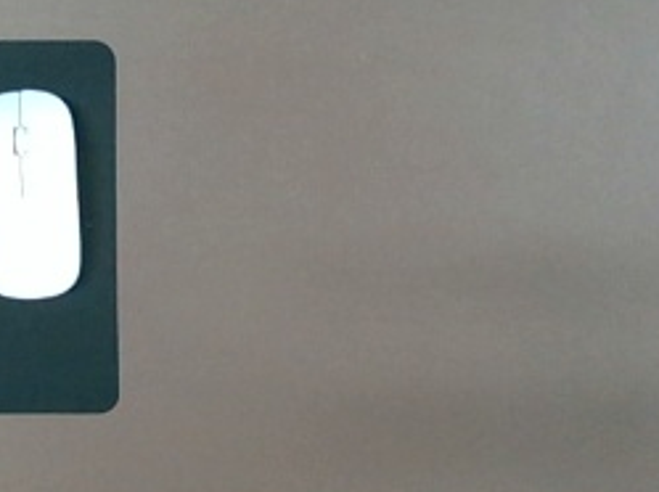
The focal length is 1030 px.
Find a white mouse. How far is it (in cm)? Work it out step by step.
Position in the image: (25, 207)
Opposite edges: (18, 90), (28, 299)
Span in the image = sqrt((28 - 18)^2 + (299 - 90)^2) = 209 px
Actual span ≈ 11.4 cm
Distance from the camera = focal length * actual span / span in the image = 1030 * 11.4 / 209 = 56.2 cm
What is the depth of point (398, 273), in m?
0.583
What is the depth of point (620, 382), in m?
0.595
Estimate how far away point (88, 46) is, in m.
0.561
